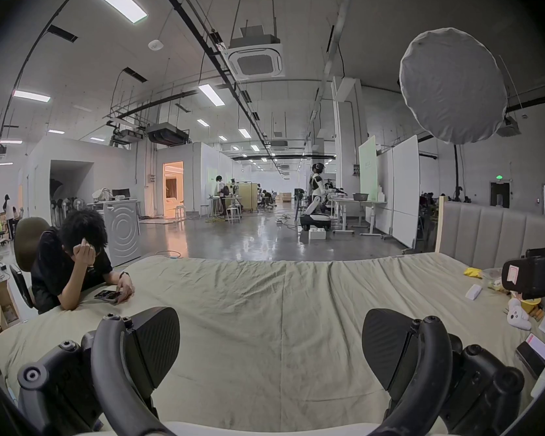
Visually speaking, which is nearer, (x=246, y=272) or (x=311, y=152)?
(x=246, y=272)

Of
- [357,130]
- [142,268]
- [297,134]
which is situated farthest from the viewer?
[297,134]

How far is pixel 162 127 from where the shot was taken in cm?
522.6

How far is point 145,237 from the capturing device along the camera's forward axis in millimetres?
3804

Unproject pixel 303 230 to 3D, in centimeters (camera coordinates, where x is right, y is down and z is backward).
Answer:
(71.9, 27.9, -426.8)

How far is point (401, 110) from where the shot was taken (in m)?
5.453

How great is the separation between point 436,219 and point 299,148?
5830mm

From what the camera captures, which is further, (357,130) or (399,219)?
(357,130)

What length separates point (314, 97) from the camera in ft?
19.163

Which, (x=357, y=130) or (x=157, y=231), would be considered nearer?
(x=157, y=231)

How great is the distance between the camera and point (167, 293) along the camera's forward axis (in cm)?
61.8

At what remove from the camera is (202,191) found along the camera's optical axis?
673.4cm

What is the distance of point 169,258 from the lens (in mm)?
1017

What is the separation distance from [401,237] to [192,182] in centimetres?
682.2

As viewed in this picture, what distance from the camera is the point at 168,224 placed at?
531.5 cm

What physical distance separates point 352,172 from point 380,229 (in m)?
2.412

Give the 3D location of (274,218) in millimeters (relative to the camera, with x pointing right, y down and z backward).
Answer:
(72, 30, -5883)

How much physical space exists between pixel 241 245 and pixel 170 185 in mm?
5472

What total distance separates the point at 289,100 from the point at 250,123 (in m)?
1.792

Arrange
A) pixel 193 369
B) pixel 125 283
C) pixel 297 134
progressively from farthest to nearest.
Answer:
pixel 297 134 → pixel 125 283 → pixel 193 369

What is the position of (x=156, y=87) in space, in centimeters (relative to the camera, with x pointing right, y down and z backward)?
(-367.4, -417.4, -419.1)

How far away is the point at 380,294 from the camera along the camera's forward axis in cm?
59.3

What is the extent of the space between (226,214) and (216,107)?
4.161 metres
